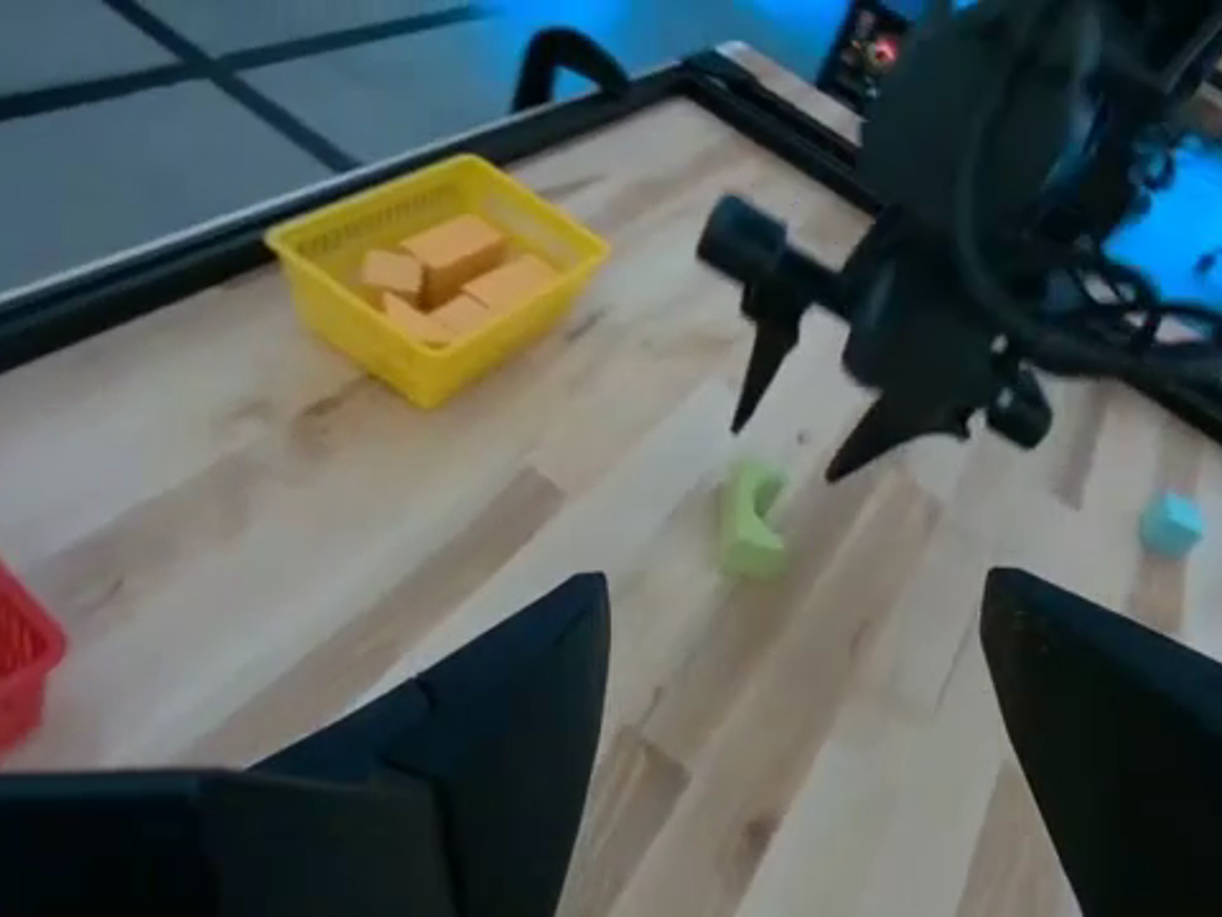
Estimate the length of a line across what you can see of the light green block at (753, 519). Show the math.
Actual span: about 6.4 cm
Edge pixels: (753, 462), (753, 576)
Span in the image = 576 - 462 = 114 px
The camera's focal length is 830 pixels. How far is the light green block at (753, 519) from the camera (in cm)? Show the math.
Depth = focal length * actual span / span in the image = 830 * 6.4 / 114 = 46.6 cm
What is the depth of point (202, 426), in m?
0.390
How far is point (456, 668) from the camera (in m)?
0.077
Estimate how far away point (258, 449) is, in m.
0.393
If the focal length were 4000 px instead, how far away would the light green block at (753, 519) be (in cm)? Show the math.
Depth = focal length * actual span / span in the image = 4000 * 6.4 / 114 = 224.6 cm
